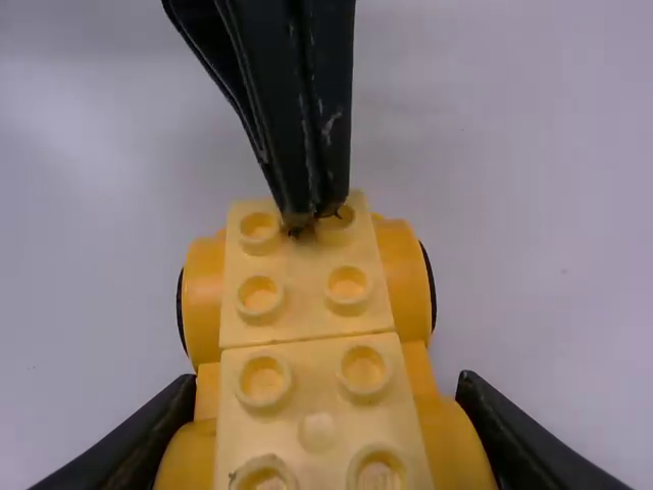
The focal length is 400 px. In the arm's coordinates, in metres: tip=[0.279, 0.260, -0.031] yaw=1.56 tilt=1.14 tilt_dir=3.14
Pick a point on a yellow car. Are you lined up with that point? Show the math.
Yellow car: at (307, 307)
Going straight down, the gripper lands at: (330, 396)
Error right in the image ≈ -0.004 m
Error up in the image ≈ 0.007 m
Image right, in the arm's axes = (cos(yaw), sin(yaw)) = (cos(1.56), sin(1.56)) = (0.011, 1.000)
Image up, in the arm's axes = (-sin(yaw), cos(yaw)) = (-1.000, 0.011)
Move = error right * image right + error up * image up = -0.004 * (0.011, 1.000) + 0.007 * (-1.000, 0.011) = (-0.007, -0.004) m
New position = tip + move = (0.279, 0.260) + (-0.007, -0.004) = (0.272, 0.256) m
Distance to move = sqrt((-0.007)^2 + (-0.004)^2) = 0.008 m
Lined up (within 0.02 m)? 0.008 < 0.02, so yes
